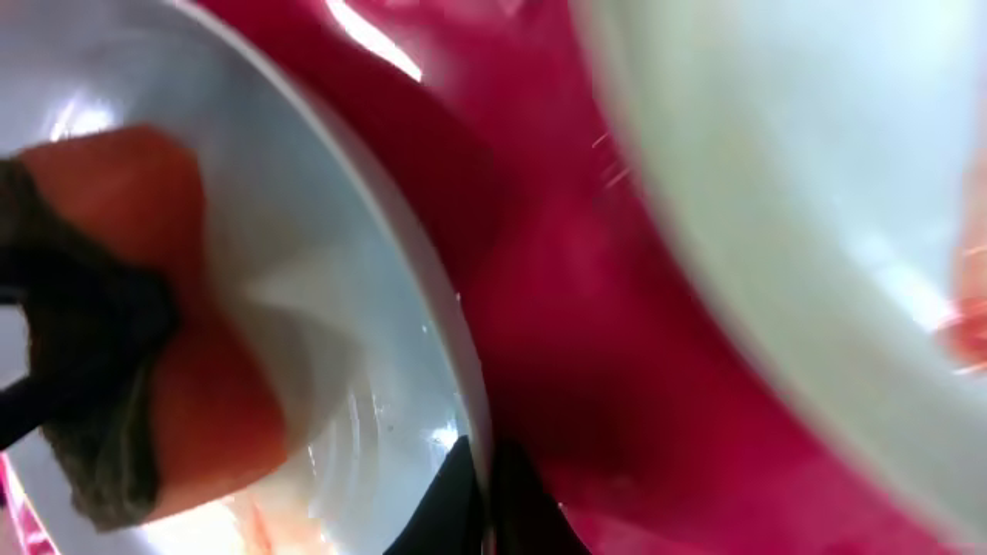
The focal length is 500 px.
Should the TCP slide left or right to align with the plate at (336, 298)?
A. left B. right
A
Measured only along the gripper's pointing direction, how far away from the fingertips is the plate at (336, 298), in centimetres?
1.8 centimetres
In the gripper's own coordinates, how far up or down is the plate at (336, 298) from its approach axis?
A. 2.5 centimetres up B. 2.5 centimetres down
A
